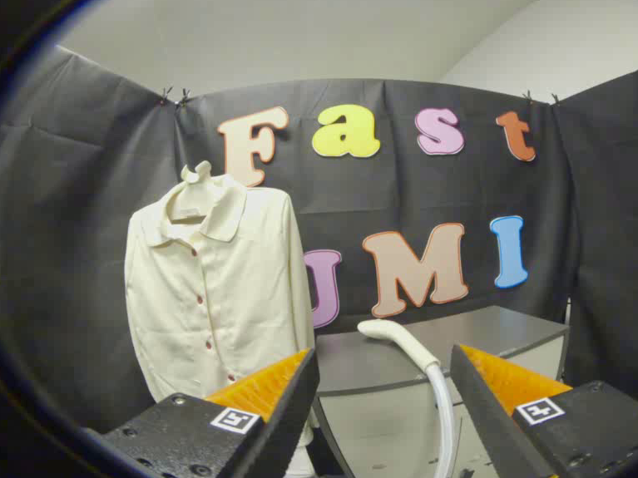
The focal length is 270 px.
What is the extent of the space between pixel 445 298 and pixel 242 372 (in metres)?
0.697

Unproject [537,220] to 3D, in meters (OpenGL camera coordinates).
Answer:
(0.843, 0.080, -0.791)

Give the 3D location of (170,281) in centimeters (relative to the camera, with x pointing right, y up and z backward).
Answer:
(-31.1, -9.7, -48.0)

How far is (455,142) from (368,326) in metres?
0.790

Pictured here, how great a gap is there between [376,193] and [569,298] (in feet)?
3.215

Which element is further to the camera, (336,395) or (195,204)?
(195,204)

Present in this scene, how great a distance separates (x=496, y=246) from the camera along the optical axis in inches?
31.75

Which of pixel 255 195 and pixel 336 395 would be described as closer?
pixel 336 395

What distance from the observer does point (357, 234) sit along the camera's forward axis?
85.1 centimetres

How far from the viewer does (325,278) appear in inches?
33.77

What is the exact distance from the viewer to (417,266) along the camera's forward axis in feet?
2.724

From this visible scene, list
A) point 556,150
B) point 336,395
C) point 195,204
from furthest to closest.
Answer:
point 556,150, point 195,204, point 336,395

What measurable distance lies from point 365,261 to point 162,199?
24.75 inches

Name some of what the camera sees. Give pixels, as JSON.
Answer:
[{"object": "desk", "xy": [504, 331]}]

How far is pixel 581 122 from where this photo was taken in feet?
1.949

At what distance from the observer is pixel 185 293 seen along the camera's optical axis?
0.473 m

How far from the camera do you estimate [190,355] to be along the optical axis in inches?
17.75

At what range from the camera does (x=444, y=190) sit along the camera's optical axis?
32.80 inches
